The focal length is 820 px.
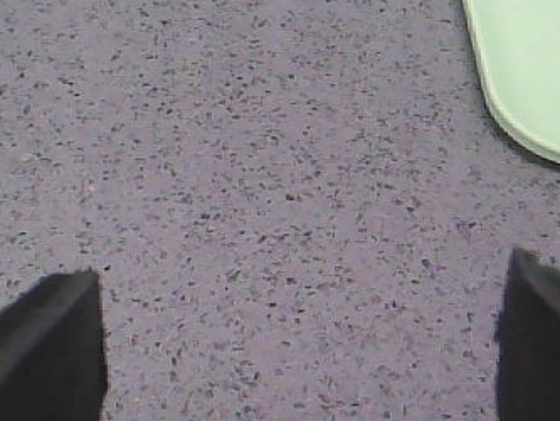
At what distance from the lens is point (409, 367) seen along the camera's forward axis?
268mm

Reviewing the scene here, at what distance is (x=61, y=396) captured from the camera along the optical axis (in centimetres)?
10.1

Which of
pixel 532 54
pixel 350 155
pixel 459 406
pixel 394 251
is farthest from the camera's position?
pixel 532 54

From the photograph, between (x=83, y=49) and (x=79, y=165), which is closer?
(x=79, y=165)

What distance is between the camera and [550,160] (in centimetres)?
32.4

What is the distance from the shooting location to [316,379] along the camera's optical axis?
26.2 cm

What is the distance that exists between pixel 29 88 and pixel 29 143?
0.03 metres

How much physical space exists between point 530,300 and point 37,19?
0.28 m

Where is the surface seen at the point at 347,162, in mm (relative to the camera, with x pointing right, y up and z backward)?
(26, 18, -312)

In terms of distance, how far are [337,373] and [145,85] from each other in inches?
5.34

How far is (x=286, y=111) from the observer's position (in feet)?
1.06

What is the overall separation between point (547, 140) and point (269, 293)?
0.12 m

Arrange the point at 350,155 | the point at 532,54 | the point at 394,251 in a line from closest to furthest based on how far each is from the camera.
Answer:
1. the point at 394,251
2. the point at 350,155
3. the point at 532,54

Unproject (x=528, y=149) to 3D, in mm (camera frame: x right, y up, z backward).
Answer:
(97, 24, -318)

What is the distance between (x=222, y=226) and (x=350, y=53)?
0.10m

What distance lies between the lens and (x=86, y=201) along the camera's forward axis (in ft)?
0.95

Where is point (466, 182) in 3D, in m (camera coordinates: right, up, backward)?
(0.071, 0.011, -0.313)

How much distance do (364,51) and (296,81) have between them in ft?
0.12

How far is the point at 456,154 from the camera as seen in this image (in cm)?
32.0

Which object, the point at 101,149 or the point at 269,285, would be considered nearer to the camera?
the point at 269,285

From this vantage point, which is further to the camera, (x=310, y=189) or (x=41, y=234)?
(x=310, y=189)

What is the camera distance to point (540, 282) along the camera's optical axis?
106 mm

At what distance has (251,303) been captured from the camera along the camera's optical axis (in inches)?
10.79
